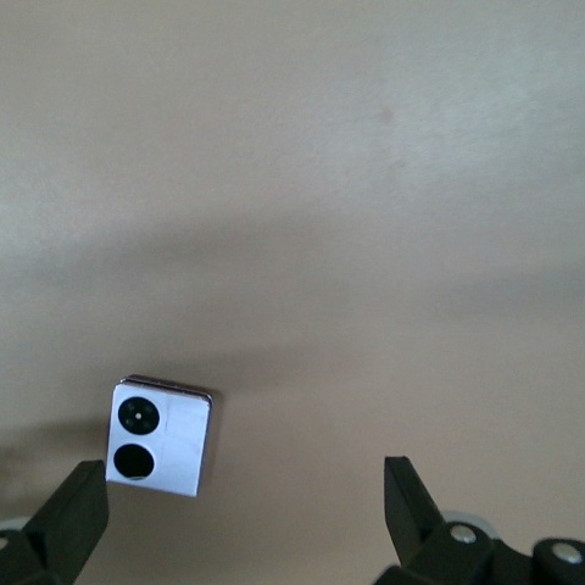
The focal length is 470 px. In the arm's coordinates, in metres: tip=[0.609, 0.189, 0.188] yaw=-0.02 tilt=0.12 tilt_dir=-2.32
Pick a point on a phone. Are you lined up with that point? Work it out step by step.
Phone: pixel (159, 421)
Going straight down, the gripper lands at: (281, 321)
Gap right in the image ~ -0.092 m
Gap up in the image ~ -0.074 m
Image right, in the arm's axes = (cos(yaw), sin(yaw)) = (cos(-0.02), sin(-0.02)) = (1.000, -0.020)
Image up, in the arm's axes = (-sin(yaw), cos(yaw)) = (0.020, 1.000)
Move = gap right * image right + gap up * image up = -0.092 * (1.000, -0.020) + (-0.074) * (0.020, 1.000) = (-0.093, -0.072) m
New position = tip + move = (0.609, 0.189) + (-0.093, -0.072) = (0.516, 0.117) m
Distance to move = sqrt((-0.093)**2 + (-0.072)**2) = 0.118 m
Lined up (within 0.02 m)? 0.118 >= 0.02, so no
